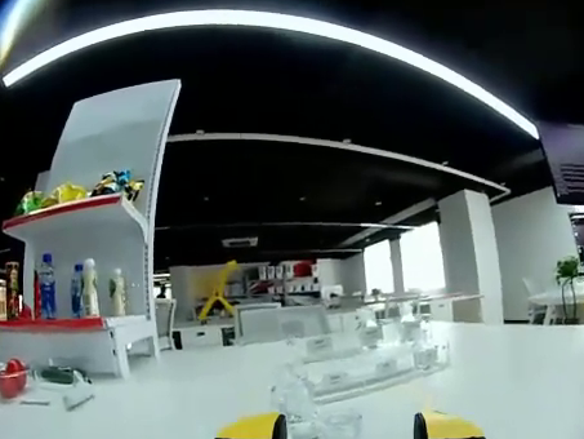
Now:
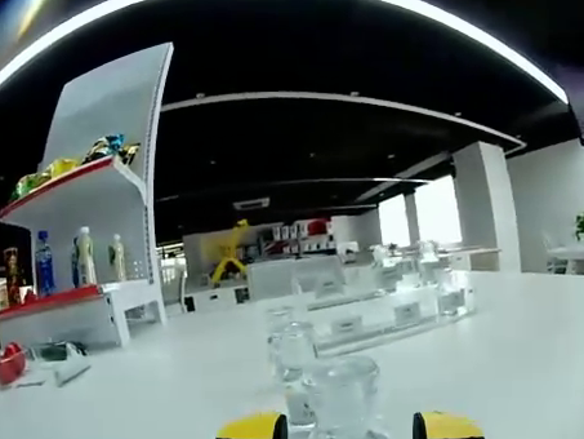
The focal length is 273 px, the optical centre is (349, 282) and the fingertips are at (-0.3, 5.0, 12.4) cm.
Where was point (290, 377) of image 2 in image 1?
[294, 421]
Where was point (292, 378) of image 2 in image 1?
[295, 422]
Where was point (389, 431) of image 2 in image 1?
out of view
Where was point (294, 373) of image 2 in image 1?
[297, 418]
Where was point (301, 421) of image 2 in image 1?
out of view
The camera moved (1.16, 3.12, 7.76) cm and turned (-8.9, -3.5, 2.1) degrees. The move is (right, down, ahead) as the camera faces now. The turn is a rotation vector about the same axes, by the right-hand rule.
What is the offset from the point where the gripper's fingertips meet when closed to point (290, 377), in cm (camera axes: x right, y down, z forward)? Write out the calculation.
Match in image 1: (294, 421)
Lens distortion: too large to triangulate
Depth ≈ 21.8 cm
Right of the camera ≈ -5.0 cm
Down from the camera ≈ 8.1 cm
From the fingertips = (right, down, depth) - fingertips = (-5.0, 8.1, 21.8) - (-0.3, 5.0, 12.4) = (-4.7, 3.1, 9.4) cm
Would closing now pinch that exact spot? no
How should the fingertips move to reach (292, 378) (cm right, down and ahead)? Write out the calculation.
Match in image 1: (295, 422)
Lens distortion: too large to triangulate
Depth ≈ 21.8 cm
Right of the camera ≈ -4.8 cm
Down from the camera ≈ 8.2 cm
From the fingertips = (right, down, depth) - fingertips = (-4.8, 8.2, 21.8) - (-0.3, 5.0, 12.4) = (-4.5, 3.2, 9.4) cm
Would closing now pinch that exact spot? no
